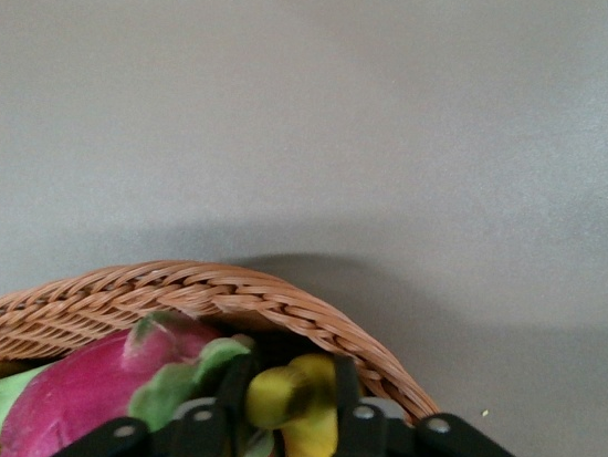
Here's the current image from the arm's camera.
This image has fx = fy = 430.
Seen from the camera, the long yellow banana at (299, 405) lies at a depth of 5.5in.
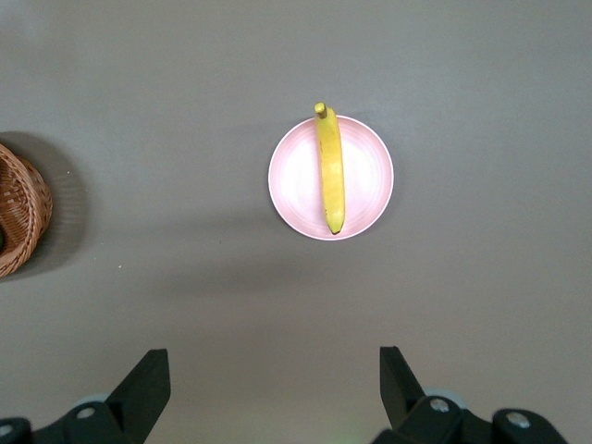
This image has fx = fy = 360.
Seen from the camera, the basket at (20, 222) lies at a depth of 23.3in.
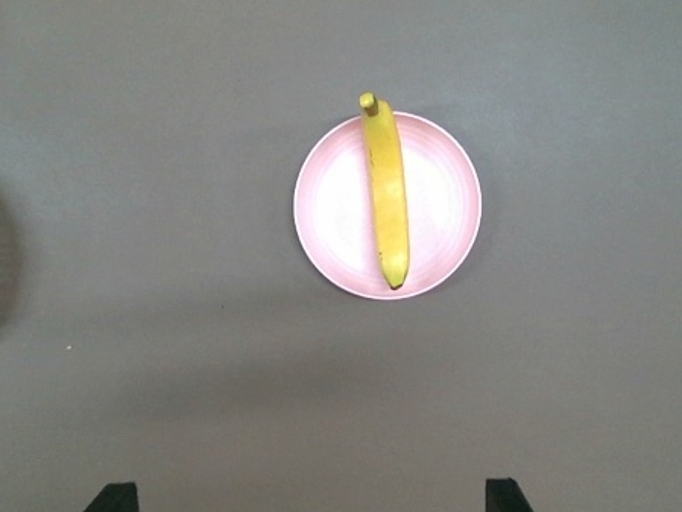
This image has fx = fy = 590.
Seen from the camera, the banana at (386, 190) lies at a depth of 23.0in.
